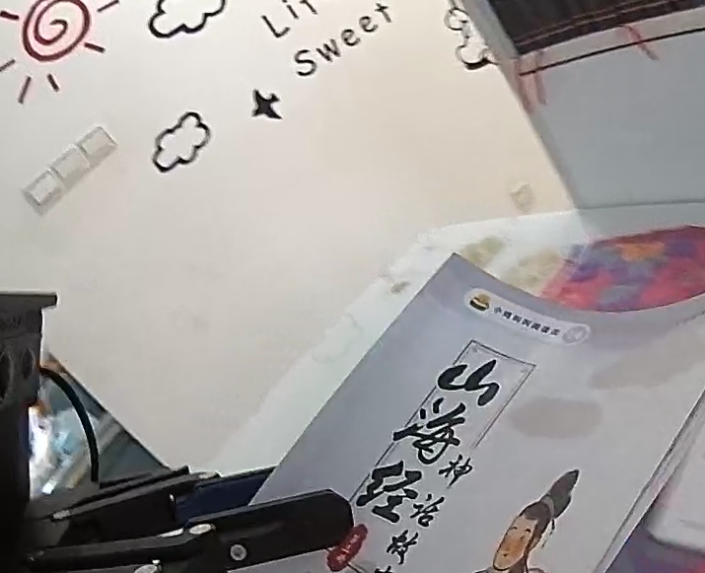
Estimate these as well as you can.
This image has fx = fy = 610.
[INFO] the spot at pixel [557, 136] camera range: 0.61 m
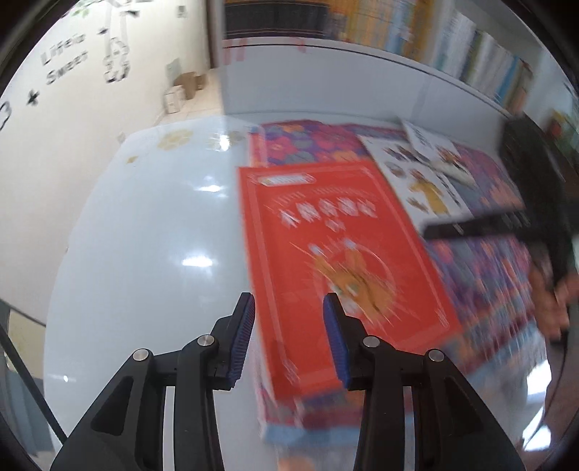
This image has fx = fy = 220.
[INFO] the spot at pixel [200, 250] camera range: 0.26 m
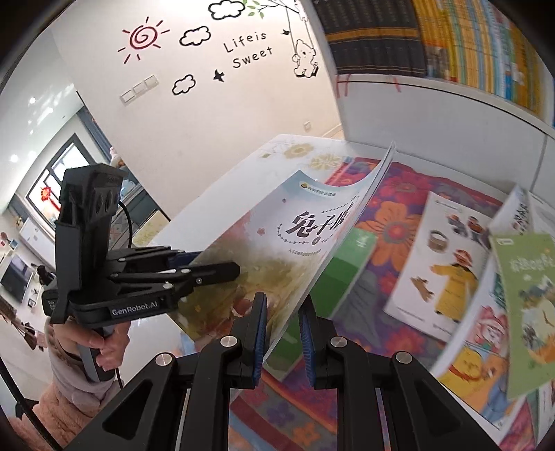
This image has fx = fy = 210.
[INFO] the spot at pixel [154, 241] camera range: 0.53 m
